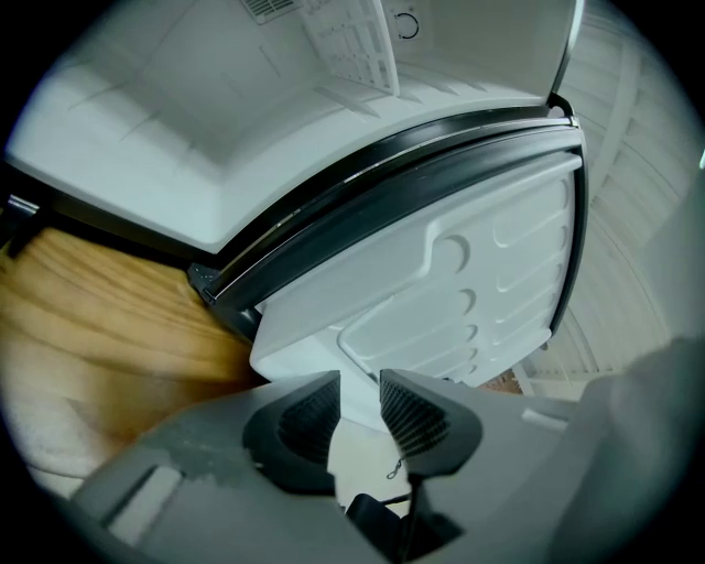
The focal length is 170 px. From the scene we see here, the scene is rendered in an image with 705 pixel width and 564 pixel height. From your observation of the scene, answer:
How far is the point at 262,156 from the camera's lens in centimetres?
12.1

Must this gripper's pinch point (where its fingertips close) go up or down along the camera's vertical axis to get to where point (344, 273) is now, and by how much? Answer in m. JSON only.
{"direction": "up", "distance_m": 0.061}

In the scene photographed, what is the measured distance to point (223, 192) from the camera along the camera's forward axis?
13.1 centimetres

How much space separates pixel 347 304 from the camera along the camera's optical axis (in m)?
0.079

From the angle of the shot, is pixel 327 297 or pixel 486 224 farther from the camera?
pixel 486 224

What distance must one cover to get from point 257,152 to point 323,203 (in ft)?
0.383

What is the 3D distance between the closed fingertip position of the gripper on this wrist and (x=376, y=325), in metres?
0.059

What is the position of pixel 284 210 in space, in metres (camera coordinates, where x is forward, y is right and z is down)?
(0.127, -0.063, -0.064)

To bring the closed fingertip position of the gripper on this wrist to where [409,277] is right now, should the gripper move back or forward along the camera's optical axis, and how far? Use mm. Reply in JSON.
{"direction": "back", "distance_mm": 38}

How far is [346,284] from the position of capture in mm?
92

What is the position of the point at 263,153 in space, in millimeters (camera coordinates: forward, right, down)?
(121, -91, -128)

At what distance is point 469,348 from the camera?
213 mm

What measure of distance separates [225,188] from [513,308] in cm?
38.4

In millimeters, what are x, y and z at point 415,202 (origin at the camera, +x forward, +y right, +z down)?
(96, 36, -54)

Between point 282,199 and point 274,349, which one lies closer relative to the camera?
point 274,349

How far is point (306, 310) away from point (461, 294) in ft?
0.487

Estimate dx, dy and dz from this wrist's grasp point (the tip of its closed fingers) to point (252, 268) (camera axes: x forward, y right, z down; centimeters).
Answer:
(0.4, -8.9, -6.7)

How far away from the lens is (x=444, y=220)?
0.095 metres

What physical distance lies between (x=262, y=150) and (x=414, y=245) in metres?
0.172

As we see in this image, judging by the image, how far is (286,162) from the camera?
11.0 centimetres

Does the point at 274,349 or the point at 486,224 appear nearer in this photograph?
the point at 274,349

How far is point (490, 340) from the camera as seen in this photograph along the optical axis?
213mm

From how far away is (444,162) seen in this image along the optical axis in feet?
0.278

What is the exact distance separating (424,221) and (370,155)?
0.229 ft

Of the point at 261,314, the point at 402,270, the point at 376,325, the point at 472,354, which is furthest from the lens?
the point at 472,354

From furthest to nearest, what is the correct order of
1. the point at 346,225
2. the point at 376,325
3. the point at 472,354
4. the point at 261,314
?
1. the point at 472,354
2. the point at 376,325
3. the point at 261,314
4. the point at 346,225

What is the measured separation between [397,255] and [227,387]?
194mm
